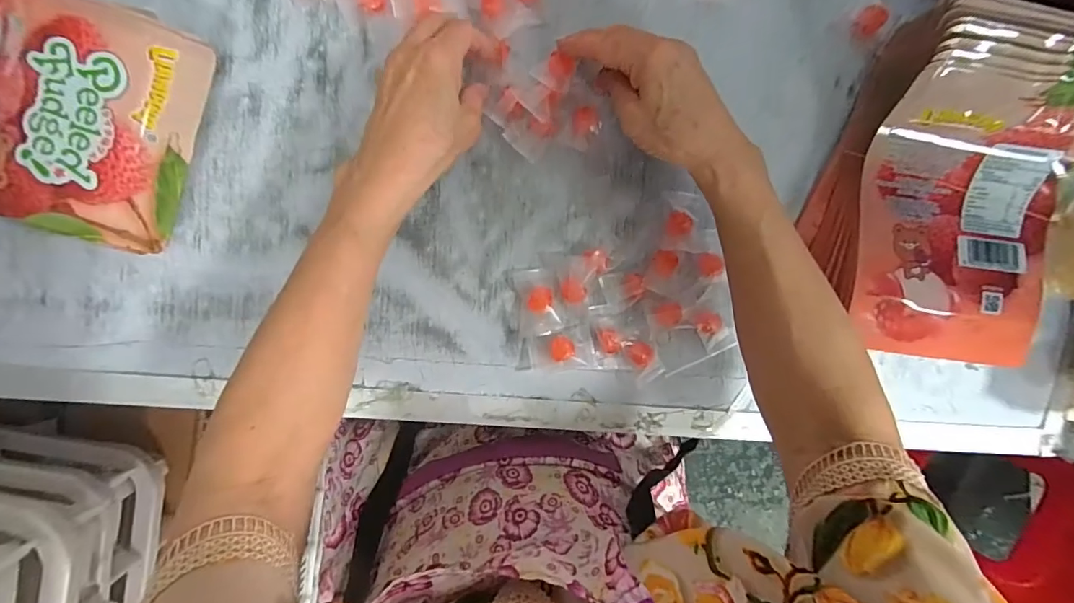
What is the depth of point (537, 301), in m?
0.376
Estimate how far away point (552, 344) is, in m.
0.376
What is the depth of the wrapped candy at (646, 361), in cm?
38.7
